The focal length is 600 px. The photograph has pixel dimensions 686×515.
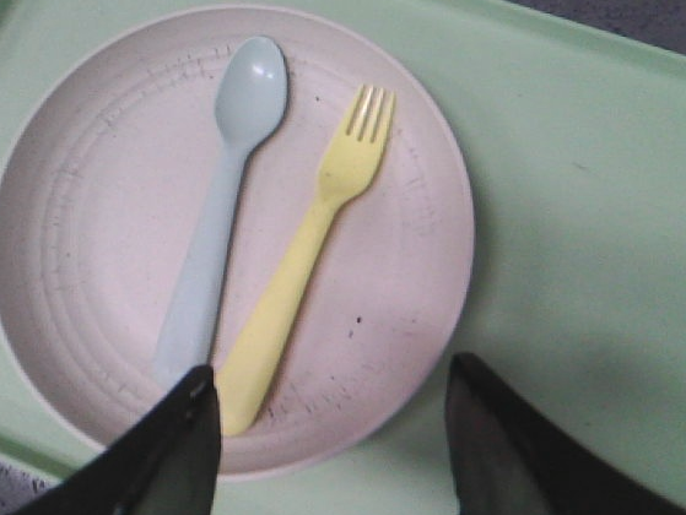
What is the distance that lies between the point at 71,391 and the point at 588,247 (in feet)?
0.728

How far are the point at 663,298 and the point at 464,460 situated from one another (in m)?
0.196

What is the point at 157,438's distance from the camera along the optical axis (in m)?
0.086

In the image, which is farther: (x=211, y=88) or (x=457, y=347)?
(x=211, y=88)

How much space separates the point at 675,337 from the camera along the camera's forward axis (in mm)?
259

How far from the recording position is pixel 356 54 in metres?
0.268

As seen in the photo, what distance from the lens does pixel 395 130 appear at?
27.1 centimetres

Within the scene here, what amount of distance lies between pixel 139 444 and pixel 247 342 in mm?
166

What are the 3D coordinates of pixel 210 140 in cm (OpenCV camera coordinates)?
(-6.1, -5.4, 27.5)

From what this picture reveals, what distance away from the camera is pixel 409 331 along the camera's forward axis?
0.248 meters

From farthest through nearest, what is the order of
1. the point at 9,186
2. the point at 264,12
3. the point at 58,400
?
the point at 264,12, the point at 9,186, the point at 58,400

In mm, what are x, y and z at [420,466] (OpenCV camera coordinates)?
(31, 84, 247)

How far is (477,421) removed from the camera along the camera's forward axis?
96 mm

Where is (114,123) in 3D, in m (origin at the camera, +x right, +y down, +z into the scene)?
(-0.105, -0.062, 0.275)

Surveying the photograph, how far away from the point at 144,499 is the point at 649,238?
254mm

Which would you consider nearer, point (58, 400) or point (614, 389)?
point (58, 400)

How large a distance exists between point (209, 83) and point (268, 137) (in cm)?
3.9

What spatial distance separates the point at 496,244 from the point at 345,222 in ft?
0.220

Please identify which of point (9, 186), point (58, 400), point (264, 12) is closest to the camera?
point (58, 400)

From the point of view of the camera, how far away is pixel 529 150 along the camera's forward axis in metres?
0.278

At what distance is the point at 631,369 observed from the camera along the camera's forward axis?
0.839 feet

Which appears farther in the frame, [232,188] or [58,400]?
[232,188]

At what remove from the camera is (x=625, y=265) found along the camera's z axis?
0.266 meters
